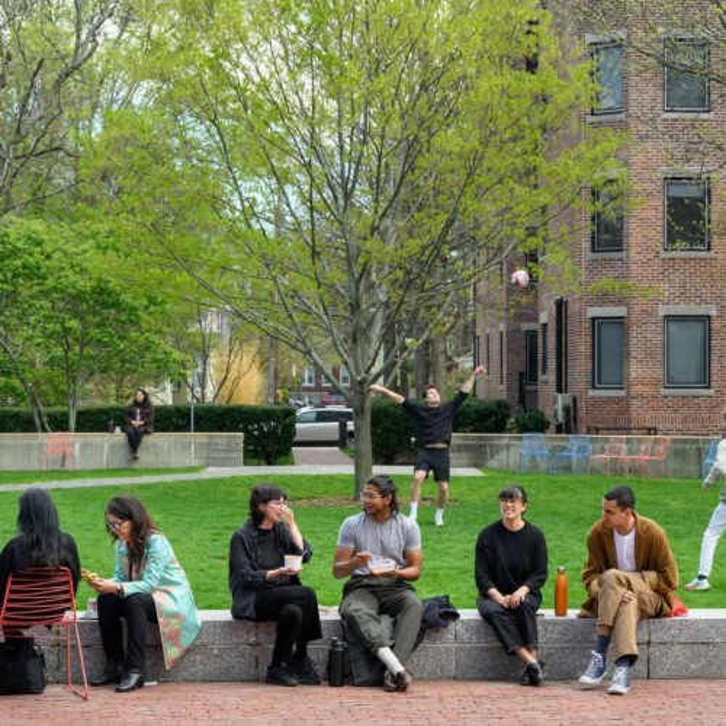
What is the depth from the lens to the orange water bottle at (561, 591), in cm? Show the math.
Edges: (561, 566), (560, 617)
Real size across the view: about 35.1 cm
Apparent size = sqrt((561 - 560)^2 + (617 - 566)^2) = 51 px
Focal length: about 1610 px
Depth = focal length * real size / apparent size = 1610 * 35.1 / 51 = 1108.1 cm
